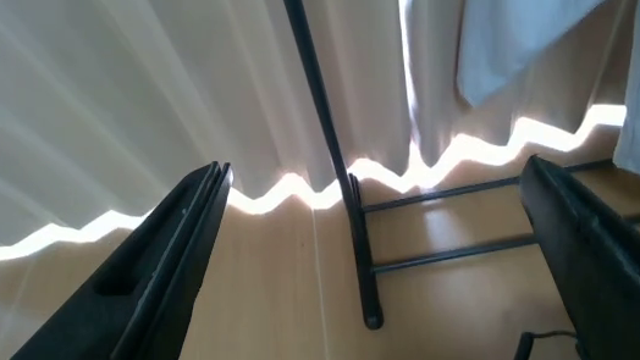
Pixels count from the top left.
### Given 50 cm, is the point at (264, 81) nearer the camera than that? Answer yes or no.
no

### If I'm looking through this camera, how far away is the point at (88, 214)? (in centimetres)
I'd say 101.5 cm.

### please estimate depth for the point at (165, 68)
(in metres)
Somewhere near 0.693 m.

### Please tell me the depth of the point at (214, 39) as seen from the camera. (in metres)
0.662 m or so.

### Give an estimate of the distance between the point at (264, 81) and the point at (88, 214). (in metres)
~0.616 m

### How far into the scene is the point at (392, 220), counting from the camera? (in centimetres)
I'd say 92.8 cm.

